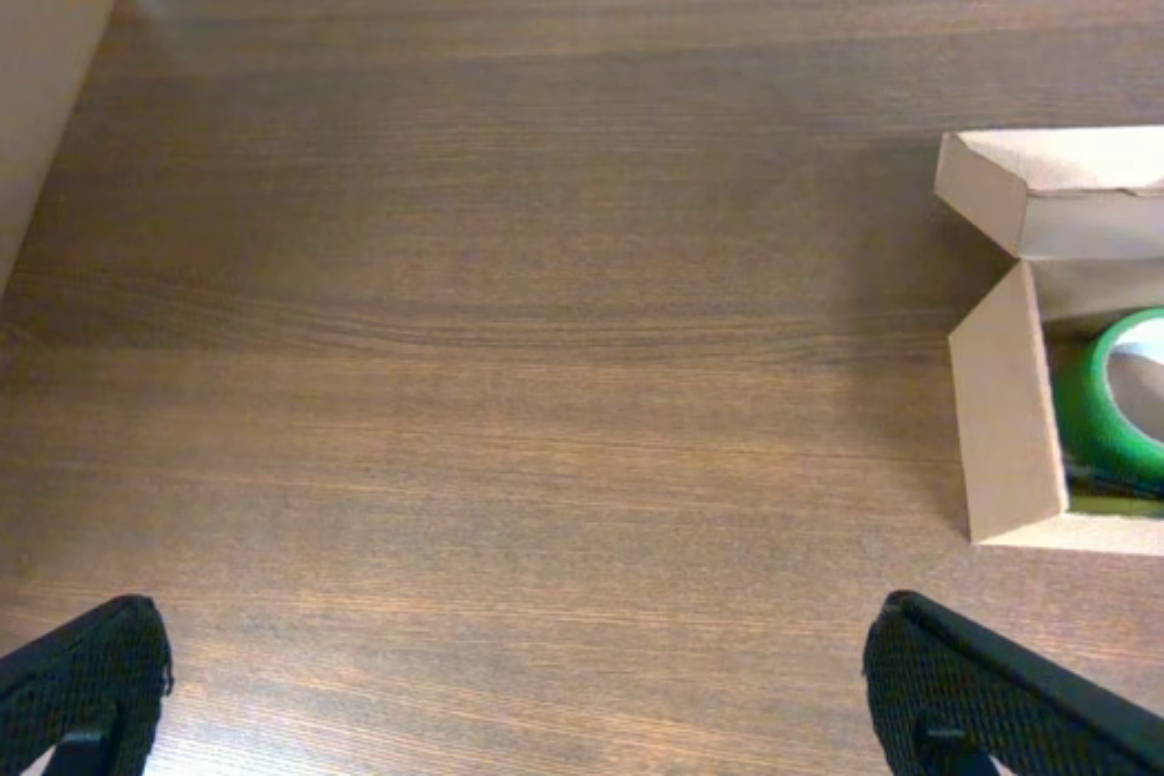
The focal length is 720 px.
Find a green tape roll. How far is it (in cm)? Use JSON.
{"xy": [1109, 443], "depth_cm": 38.9}
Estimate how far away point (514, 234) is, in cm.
54.4
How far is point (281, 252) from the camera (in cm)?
57.4
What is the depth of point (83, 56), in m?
0.685
